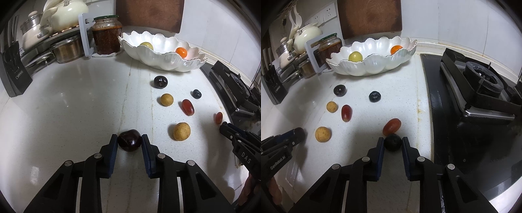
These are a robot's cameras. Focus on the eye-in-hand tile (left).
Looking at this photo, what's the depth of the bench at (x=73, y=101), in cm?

17.5 cm

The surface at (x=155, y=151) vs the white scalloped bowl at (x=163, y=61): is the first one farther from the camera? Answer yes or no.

no

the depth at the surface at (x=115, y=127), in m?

0.144 m

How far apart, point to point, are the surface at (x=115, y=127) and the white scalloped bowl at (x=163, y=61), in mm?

165 mm

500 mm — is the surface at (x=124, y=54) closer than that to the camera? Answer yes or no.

yes

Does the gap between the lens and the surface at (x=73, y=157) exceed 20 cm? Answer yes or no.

no

